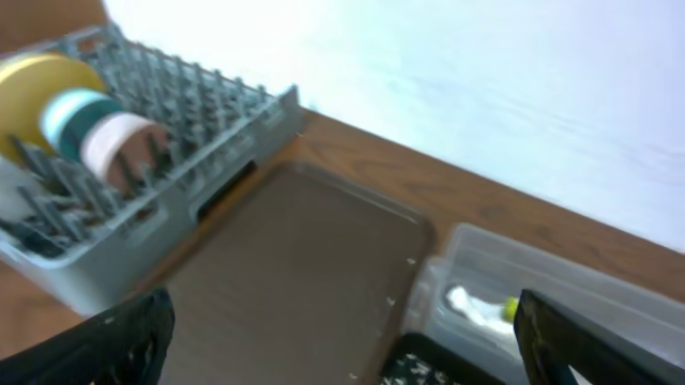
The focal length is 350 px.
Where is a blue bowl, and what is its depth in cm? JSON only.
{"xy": [77, 108], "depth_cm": 49.2}
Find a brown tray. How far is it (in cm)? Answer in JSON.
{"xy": [289, 289], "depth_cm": 45.9}
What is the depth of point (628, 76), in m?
0.457
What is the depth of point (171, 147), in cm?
56.1
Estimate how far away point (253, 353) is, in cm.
40.0
